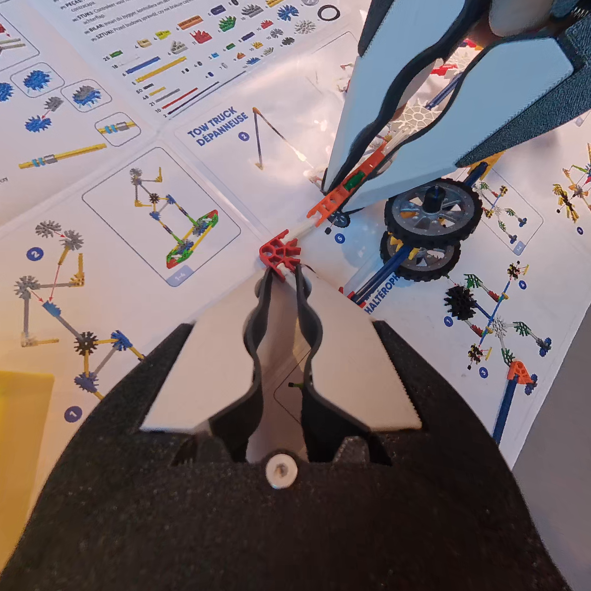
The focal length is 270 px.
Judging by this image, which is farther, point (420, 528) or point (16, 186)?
point (16, 186)

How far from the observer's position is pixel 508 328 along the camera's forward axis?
7.55 inches

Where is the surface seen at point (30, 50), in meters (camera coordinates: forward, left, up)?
(0.150, 0.147, 0.136)

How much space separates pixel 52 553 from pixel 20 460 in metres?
0.067

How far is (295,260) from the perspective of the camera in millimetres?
156

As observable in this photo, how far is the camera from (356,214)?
0.183 meters

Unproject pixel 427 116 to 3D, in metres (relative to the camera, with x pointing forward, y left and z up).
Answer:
(0.210, -0.099, 0.135)

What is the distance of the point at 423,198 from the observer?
0.150 meters

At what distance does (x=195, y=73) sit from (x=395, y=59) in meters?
0.131

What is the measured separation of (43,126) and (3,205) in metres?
0.049

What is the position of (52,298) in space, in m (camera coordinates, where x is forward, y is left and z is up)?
(0.127, 0.115, -0.001)

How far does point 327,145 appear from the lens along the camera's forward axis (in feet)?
0.621

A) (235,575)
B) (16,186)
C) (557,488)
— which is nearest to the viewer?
(235,575)

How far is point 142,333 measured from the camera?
0.437ft

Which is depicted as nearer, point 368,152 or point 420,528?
point 420,528

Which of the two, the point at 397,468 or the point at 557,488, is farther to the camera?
the point at 557,488

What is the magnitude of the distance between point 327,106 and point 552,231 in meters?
0.204

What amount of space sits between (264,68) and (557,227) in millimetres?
258

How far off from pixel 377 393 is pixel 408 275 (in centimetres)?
11.2

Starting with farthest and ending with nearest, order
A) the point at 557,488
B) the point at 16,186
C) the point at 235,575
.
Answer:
the point at 557,488 > the point at 16,186 > the point at 235,575

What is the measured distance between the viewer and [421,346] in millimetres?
172

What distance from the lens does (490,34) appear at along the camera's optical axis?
13.0 centimetres

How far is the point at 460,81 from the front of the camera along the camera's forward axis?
0.108 metres
